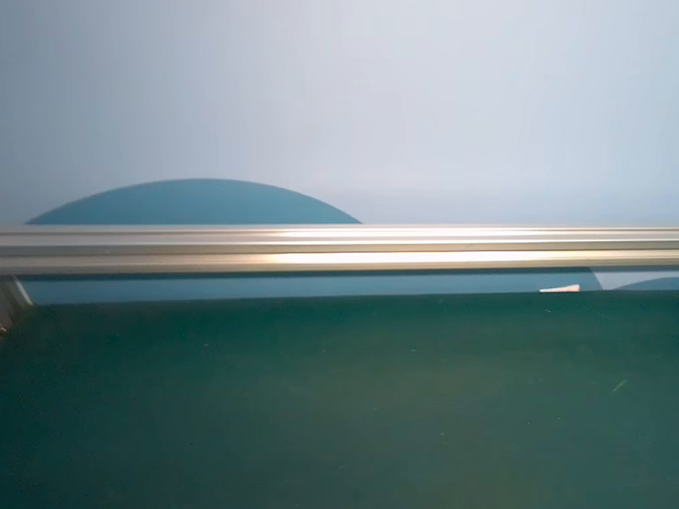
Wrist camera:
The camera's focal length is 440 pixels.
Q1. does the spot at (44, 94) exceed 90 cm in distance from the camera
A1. no

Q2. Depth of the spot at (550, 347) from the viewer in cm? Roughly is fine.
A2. Close to 39 cm.

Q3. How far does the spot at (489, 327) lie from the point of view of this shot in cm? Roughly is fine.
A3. It's roughly 41 cm from the lens.

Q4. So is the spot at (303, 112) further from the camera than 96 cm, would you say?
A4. no

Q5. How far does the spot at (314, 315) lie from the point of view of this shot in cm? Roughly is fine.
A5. The depth is 43 cm.

